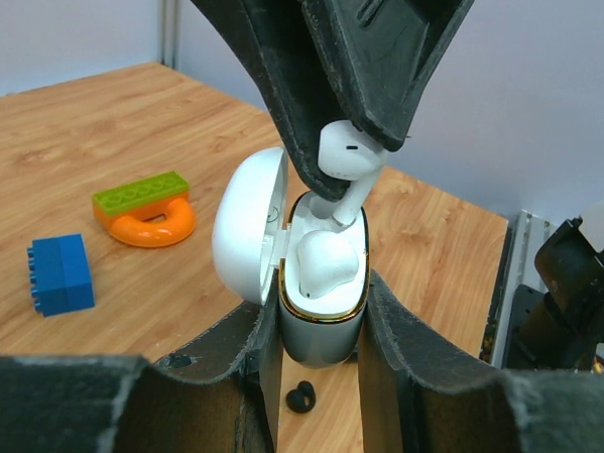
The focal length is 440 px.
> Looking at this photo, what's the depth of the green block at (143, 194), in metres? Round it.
0.47 m or so.
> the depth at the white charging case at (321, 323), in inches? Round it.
It's roughly 4 in from the lens.
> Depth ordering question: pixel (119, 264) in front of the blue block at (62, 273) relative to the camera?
No.
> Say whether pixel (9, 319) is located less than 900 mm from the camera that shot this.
Yes.
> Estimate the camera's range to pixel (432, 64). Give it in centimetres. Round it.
I'd estimate 12 cm.
